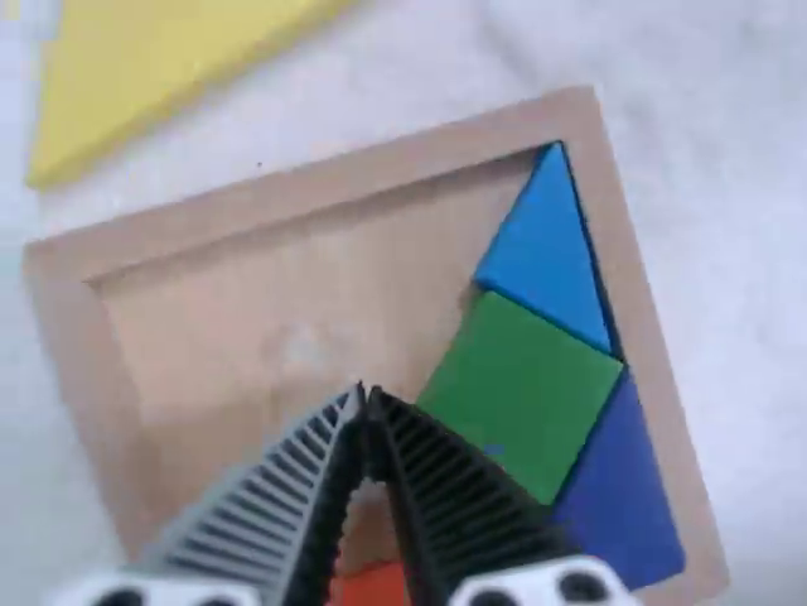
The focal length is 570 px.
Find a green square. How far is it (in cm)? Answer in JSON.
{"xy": [517, 385], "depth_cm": 12.2}
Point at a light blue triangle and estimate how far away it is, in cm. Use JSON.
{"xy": [536, 264], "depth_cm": 12.3}
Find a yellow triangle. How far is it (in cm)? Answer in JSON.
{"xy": [127, 59], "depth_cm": 11.5}
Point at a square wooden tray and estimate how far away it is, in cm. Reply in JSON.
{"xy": [203, 318], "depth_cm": 12.2}
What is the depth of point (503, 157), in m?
0.124
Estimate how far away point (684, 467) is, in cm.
12.7
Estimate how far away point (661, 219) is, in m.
0.134
